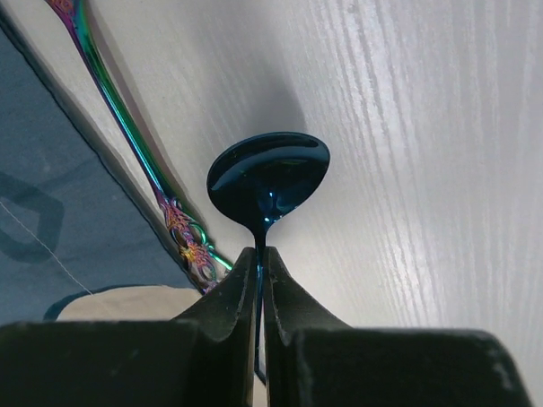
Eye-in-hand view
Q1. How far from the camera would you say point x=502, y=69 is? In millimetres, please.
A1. About 117 millimetres from the camera.

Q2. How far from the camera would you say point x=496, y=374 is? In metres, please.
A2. It's 0.031 metres away.

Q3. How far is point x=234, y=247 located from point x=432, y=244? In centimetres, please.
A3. approx 9.0 centimetres

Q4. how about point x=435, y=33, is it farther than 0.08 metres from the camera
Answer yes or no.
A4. yes

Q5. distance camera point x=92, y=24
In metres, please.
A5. Roughly 0.107 metres from the viewpoint.

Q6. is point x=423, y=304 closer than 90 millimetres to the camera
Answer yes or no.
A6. no

